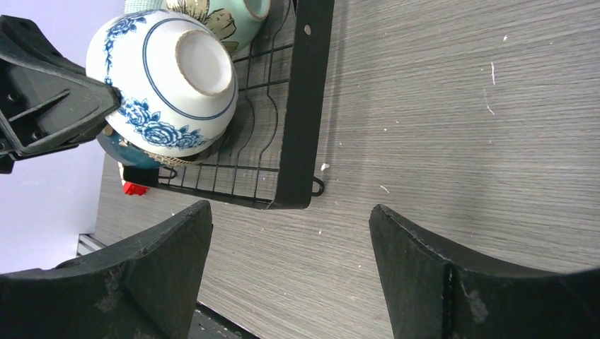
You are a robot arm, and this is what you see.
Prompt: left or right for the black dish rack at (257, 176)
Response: Easy: left.

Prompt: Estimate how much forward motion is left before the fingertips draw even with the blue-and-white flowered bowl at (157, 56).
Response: I'd say 10.5 centimeters.

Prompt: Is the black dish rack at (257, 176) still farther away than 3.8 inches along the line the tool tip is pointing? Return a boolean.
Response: True

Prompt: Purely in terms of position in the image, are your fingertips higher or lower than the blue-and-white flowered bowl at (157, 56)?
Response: The fingertips are lower in the image.

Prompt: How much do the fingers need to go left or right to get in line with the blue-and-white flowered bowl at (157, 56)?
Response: Best guess: 8.8 centimeters left.

